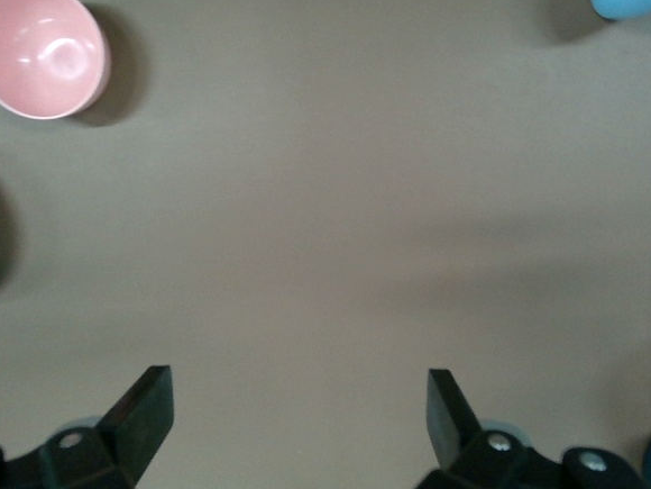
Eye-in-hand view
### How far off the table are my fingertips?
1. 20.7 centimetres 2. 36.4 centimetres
2

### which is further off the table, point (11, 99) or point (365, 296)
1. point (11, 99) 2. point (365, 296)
1

